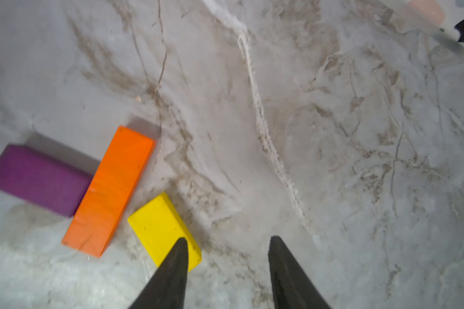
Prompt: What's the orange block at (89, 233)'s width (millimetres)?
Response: About 30 millimetres

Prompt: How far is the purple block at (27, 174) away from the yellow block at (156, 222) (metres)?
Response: About 0.095 metres

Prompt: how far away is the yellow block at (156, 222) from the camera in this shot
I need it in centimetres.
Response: About 14.9 centimetres

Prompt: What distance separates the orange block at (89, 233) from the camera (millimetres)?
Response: About 140 millimetres

